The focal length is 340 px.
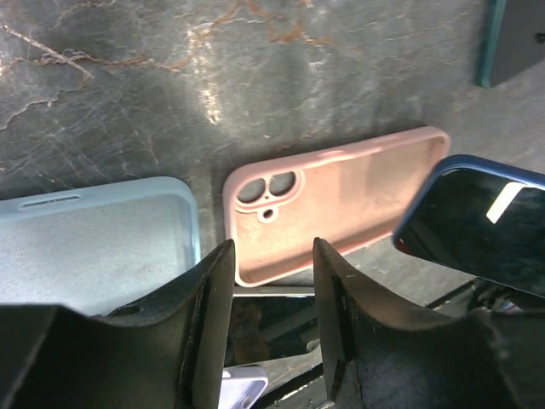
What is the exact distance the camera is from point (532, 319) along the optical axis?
3.4cm

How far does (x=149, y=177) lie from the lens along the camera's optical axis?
143 mm

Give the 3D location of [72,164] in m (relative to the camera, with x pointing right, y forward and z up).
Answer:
(-0.077, 0.125, 0.016)

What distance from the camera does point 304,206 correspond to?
19.3 centimetres

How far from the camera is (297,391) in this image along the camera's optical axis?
33.6cm

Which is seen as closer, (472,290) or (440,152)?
(440,152)

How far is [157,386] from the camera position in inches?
2.37

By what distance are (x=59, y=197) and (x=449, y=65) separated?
0.211m

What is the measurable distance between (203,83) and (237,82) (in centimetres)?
1.5

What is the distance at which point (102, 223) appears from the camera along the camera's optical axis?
0.465 ft

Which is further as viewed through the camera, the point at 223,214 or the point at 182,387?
the point at 223,214

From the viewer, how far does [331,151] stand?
179 millimetres

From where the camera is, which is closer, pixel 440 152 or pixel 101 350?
pixel 101 350

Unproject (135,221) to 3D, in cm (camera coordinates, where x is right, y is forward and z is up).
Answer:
(-6.3, 14.9, -0.7)

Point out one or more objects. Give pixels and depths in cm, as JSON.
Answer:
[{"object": "dark blue phone", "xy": [477, 230], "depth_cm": 15.7}, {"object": "light blue case", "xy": [85, 247], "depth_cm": 14.5}, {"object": "pink phone case", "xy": [341, 204], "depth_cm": 20.8}]

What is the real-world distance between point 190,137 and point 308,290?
144 mm

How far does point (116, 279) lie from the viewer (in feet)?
0.532
